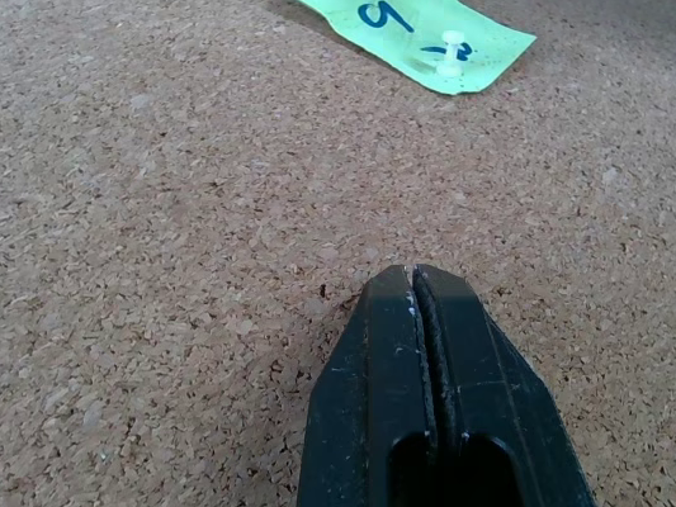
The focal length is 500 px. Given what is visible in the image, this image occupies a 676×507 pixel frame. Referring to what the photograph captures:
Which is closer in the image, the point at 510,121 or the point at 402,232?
the point at 402,232

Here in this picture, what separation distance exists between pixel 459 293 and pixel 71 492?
7.0 cm

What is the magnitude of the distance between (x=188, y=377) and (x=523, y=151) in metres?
0.10

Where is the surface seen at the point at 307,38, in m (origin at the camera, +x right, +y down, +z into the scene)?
(-0.010, -0.069, 0.161)

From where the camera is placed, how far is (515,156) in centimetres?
13.7

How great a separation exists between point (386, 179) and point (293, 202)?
2.5 centimetres

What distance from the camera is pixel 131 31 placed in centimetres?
15.3

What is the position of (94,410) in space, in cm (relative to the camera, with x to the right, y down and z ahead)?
(-4.2, 2.7, 8.9)

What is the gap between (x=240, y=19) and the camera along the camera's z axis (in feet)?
0.53

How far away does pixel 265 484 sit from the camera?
84 mm

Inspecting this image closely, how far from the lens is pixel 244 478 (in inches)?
3.33

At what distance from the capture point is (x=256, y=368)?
9.5 cm

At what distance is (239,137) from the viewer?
13.0 cm

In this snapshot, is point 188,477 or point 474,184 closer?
point 188,477

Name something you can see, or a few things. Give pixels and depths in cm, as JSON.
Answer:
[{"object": "white-headed pushpin", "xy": [450, 55], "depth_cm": 16.2}, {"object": "note", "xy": [407, 17], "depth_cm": 17.2}]

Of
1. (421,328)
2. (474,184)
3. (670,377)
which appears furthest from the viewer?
(474,184)

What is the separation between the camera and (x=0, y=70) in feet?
0.45

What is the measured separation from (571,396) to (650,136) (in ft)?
0.32
